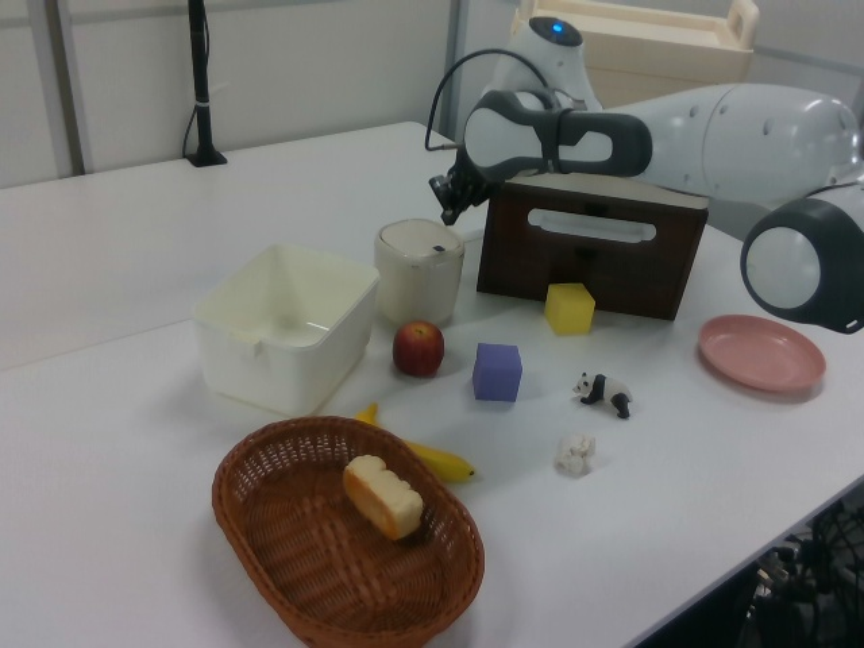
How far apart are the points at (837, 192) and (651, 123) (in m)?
0.186
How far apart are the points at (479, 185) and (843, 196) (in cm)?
57.8
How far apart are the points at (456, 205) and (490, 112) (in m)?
0.295
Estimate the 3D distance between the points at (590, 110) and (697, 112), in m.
0.212
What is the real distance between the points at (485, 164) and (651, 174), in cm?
20.7
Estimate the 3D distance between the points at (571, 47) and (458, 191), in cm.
28.2
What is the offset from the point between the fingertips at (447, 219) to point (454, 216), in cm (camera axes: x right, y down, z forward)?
1.0, -0.1, -2.2
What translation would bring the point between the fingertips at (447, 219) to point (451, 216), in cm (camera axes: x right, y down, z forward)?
0.6, -0.1, -2.4
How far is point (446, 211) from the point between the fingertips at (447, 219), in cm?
2.8
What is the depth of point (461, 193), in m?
1.187
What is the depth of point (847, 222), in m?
0.656
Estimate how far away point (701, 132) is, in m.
0.771
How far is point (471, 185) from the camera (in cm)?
116.8
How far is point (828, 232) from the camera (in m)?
0.647
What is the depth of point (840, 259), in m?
0.642
